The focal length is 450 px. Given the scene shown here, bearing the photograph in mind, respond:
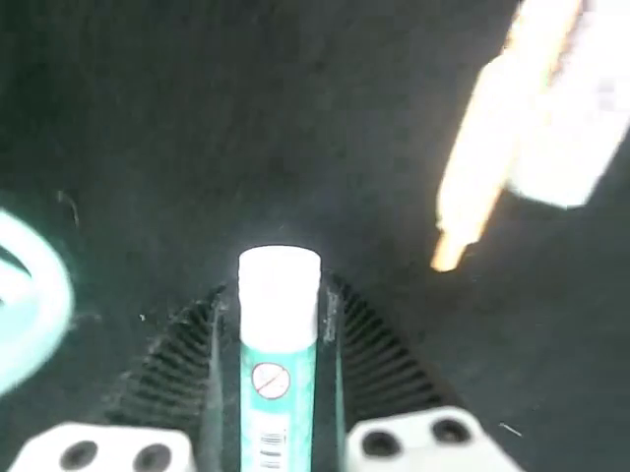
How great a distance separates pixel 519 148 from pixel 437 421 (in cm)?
7.7

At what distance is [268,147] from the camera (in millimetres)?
127

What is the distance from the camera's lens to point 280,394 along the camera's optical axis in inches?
4.80

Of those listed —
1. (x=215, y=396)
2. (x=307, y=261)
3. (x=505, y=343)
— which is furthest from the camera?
(x=505, y=343)

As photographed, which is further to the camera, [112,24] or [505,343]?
[505,343]

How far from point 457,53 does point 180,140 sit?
7.8 centimetres

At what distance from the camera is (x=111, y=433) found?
0.077 metres

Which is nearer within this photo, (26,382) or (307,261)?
(307,261)

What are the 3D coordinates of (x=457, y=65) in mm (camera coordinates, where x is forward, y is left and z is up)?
(119, -39, 44)

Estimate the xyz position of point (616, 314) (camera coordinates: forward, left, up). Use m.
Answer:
(0.148, -0.102, -0.028)

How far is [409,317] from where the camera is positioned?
15.0 centimetres

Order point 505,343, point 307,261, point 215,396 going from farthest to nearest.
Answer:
point 505,343 > point 307,261 > point 215,396

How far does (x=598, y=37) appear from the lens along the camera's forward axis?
0.104 metres

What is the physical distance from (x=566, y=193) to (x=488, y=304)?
0.043 metres

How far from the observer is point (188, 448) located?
76 mm

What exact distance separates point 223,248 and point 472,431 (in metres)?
0.087

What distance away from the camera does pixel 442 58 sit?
0.387ft

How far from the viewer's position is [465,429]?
8.0cm

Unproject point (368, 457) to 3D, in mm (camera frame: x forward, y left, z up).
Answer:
(76, -10, -38)

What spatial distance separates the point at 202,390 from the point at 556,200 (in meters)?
0.106

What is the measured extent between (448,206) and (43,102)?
4.62 inches

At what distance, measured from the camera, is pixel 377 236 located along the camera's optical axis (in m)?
0.138

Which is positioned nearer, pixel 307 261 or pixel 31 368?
pixel 307 261
